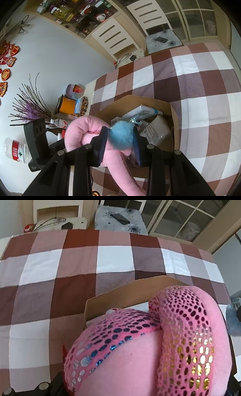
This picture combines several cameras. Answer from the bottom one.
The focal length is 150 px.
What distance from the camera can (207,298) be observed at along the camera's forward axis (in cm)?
7.3

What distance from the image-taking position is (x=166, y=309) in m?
0.07

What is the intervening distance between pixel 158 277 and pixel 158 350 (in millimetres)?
159

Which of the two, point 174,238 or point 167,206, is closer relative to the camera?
point 167,206

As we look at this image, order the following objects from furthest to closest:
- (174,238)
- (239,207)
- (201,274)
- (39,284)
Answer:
(174,238)
(239,207)
(201,274)
(39,284)

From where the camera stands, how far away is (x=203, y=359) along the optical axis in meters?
0.05

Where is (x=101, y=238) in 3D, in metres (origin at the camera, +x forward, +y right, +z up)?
(0.441, -0.067, 0.189)

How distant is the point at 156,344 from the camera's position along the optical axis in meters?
0.07

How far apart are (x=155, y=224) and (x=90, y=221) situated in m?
0.87

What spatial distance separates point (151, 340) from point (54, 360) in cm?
27.4

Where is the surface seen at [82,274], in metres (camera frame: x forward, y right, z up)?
(0.369, -0.100, 0.062)

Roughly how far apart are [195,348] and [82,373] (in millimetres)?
56

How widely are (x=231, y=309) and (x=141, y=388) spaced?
136mm

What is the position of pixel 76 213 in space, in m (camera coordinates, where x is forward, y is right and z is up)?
(0.931, -0.353, 0.630)

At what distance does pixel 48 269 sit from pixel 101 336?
35.1 centimetres

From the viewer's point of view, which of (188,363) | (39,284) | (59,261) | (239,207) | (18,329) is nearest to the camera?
(188,363)

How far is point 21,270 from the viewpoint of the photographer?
1.097ft

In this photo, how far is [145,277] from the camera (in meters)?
0.41

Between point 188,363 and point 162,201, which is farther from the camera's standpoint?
point 162,201

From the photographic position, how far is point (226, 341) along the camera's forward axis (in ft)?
0.19

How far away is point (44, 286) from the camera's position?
332 mm

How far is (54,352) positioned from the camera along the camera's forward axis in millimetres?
273

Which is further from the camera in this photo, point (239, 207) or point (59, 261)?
point (239, 207)
